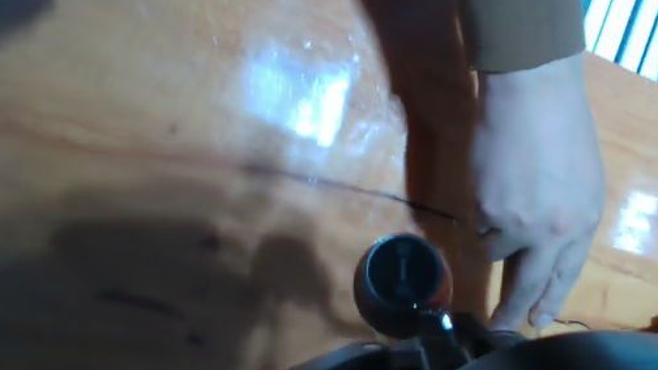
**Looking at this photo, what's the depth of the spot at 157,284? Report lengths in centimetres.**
44.6 cm.

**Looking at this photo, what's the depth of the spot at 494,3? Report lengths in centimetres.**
31.2 cm.

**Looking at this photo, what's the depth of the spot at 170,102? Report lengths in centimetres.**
43.8 cm.

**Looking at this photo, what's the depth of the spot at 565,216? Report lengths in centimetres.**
33.5 cm.

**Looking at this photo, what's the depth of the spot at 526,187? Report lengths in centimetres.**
33.5 cm.

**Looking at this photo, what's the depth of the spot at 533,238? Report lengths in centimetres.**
34.5 cm.

